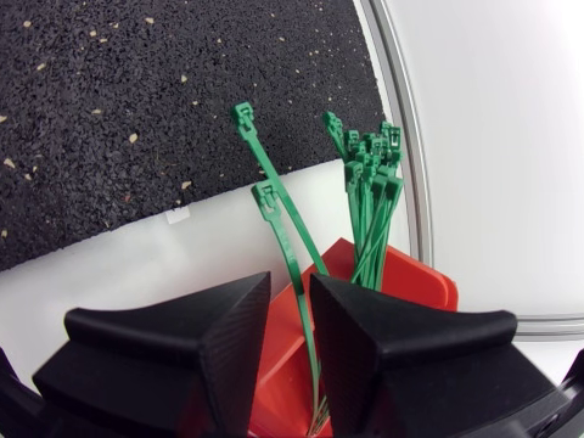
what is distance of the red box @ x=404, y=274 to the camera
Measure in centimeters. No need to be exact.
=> 18
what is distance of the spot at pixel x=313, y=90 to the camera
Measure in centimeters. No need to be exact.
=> 22
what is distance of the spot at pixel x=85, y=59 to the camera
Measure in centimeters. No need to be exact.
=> 9
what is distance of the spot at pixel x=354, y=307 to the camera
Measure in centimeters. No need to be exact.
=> 6
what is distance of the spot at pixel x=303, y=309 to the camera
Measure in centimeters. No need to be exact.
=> 13
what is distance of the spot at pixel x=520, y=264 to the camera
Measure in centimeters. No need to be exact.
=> 38
